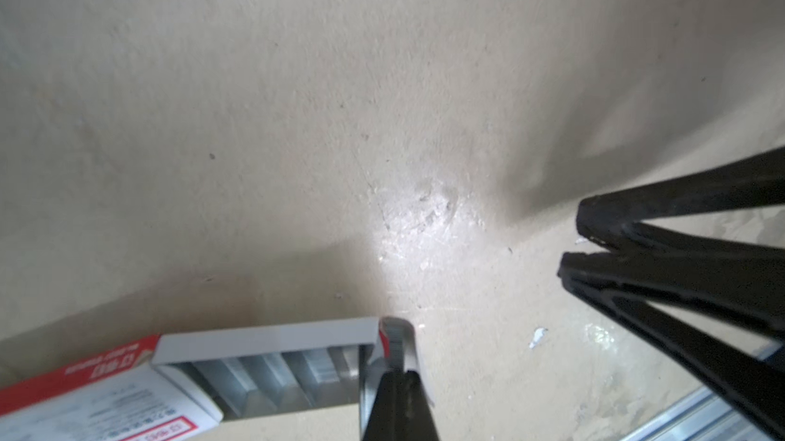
**Question:** Looking at this shot, are the fingertips on the right side of the white-and-red card box near [84, 421]? (Y/N)
**Answer:** Y

**Question:** Is the staples near [277, 379] to the left or right of the gripper in the image?
**Answer:** left

